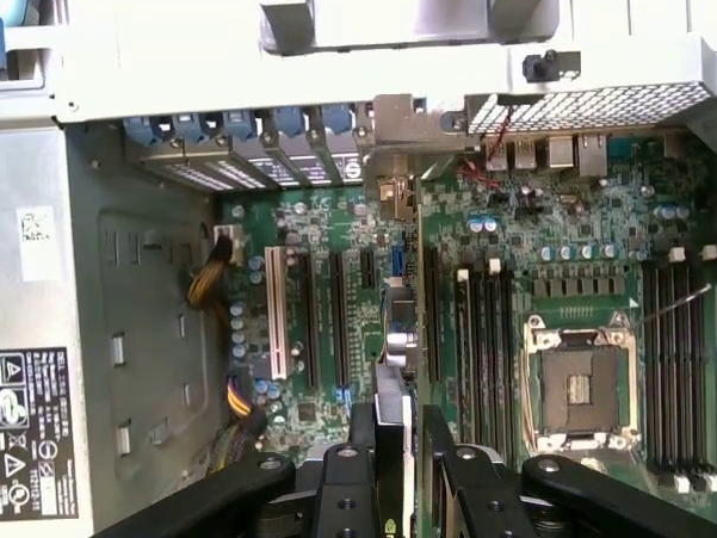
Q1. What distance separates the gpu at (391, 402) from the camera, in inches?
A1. Estimated at 5.3 in.

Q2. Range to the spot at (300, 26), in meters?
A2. Approximately 0.316 m.

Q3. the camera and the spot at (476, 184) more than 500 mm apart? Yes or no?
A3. No

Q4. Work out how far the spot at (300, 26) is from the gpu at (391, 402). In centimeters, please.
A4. Approximately 27.4 cm.

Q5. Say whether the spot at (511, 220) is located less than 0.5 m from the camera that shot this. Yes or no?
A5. Yes

